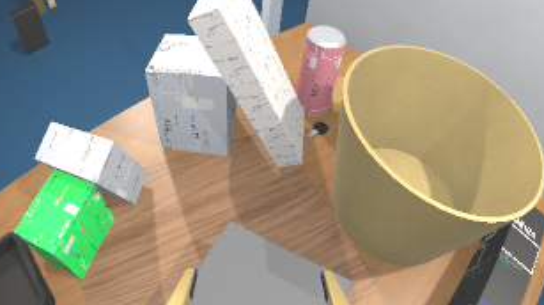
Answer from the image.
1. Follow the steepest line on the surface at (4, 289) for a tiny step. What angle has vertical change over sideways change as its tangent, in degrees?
1 deg.
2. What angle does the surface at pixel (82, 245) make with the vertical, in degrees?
0 deg.
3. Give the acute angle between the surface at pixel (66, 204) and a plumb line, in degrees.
90 deg.
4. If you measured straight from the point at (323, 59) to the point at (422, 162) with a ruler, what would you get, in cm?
21.3 cm.
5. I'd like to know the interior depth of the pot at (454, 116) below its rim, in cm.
16.2 cm.
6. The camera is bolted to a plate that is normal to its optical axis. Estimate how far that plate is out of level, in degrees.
39 deg.
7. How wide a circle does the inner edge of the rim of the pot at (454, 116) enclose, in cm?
23.0 cm.
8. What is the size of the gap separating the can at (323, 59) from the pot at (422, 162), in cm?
6.1 cm.
